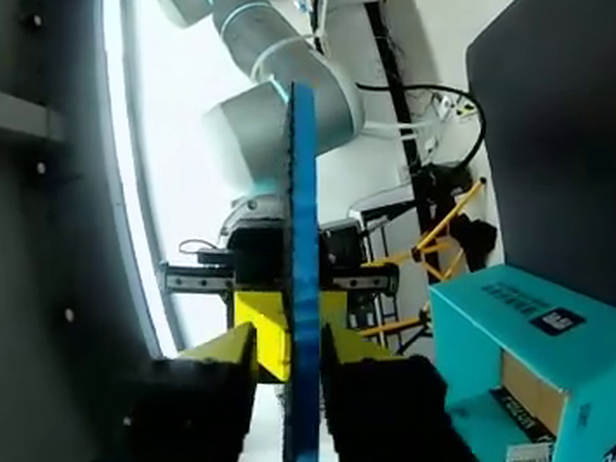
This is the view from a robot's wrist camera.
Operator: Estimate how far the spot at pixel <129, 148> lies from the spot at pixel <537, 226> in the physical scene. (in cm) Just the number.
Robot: 294.1
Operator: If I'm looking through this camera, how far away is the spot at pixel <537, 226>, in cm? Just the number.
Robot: 48.9
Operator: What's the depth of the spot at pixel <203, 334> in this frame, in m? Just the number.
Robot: 3.123
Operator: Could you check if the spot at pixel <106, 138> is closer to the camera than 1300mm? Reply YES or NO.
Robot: NO.
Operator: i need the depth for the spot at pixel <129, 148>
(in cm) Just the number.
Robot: 269.8
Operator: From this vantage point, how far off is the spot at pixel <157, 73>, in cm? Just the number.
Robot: 285.7
